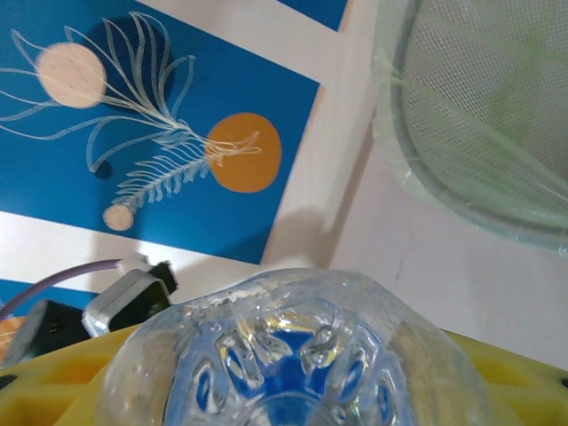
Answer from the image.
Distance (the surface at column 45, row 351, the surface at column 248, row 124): 21.3 inches.
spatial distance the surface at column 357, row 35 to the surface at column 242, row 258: 20.9 inches.
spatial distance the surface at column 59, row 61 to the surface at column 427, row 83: 23.5 inches.
